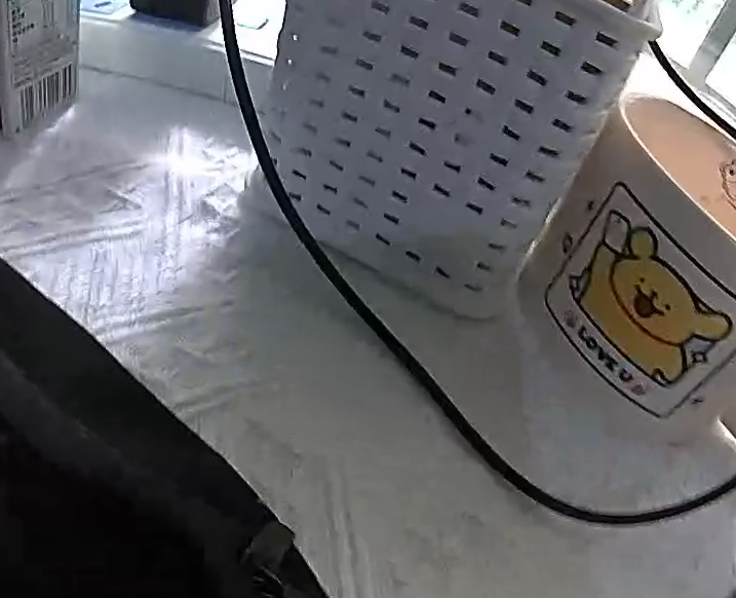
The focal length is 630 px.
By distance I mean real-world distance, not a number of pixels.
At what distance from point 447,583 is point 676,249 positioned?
0.357 ft

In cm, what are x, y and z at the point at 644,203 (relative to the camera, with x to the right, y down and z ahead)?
(7.7, -3.0, 16.6)

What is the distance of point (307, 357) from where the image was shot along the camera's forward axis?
0.18 meters

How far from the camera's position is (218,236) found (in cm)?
20.4

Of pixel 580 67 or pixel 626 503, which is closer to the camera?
pixel 580 67

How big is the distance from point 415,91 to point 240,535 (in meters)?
0.12

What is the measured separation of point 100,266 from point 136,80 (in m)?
0.12

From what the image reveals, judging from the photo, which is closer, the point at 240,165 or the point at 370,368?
the point at 370,368

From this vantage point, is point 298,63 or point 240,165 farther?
point 240,165

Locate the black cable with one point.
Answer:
(357, 303)

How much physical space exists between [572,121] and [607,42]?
2.5 centimetres

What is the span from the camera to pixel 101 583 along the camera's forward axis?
0.377 ft

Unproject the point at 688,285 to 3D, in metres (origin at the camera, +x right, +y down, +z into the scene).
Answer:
(0.089, -0.009, 0.162)

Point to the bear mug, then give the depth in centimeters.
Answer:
(686, 293), 16.3 centimeters

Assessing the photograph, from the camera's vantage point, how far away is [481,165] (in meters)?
0.17

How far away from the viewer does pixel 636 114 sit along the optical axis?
0.658 feet

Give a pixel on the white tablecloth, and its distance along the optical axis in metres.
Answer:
(460, 560), 0.151 metres

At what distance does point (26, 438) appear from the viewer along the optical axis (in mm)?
125

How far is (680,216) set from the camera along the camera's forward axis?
0.518ft

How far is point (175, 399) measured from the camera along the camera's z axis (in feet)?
0.52
